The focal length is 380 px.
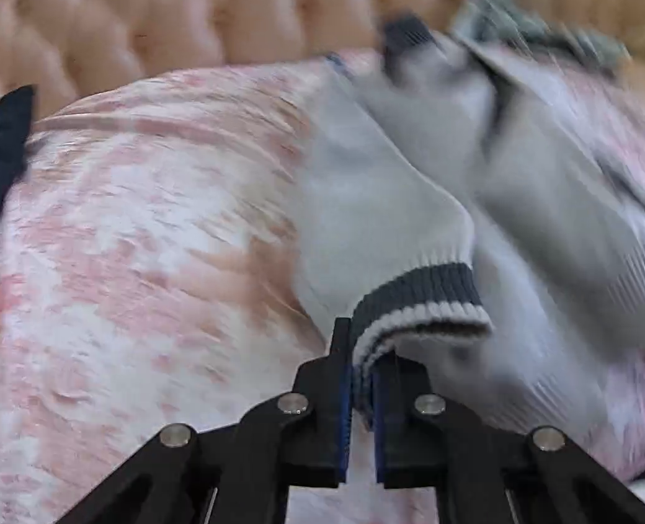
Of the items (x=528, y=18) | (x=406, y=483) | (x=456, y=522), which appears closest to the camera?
(x=456, y=522)

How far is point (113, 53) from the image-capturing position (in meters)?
0.473

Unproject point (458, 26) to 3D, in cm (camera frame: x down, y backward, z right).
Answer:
(-39.6, -53.0, 22.1)

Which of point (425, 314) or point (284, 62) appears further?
point (284, 62)

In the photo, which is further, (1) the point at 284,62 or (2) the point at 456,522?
(1) the point at 284,62

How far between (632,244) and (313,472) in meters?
0.196

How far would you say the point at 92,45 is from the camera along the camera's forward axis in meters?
0.453

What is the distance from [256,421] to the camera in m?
0.077

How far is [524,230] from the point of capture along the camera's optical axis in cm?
18.9

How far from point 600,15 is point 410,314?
0.949 metres

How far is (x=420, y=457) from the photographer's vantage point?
7.0 cm

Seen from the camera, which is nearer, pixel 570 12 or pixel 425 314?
pixel 425 314

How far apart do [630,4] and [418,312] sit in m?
1.053

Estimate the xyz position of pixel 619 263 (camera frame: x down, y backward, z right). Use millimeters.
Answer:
(3, -162, 159)

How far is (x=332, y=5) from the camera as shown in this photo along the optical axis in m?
0.499

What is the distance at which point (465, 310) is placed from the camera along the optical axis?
0.337ft

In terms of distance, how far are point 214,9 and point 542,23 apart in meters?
0.562

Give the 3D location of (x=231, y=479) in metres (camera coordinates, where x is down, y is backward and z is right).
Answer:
(0.040, -0.062, -0.018)

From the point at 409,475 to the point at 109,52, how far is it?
0.650 m

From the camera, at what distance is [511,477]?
63 millimetres

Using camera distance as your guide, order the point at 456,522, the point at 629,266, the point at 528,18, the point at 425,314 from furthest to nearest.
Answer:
1. the point at 528,18
2. the point at 629,266
3. the point at 425,314
4. the point at 456,522

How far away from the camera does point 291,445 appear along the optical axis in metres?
0.075

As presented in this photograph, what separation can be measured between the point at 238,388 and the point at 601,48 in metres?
0.738
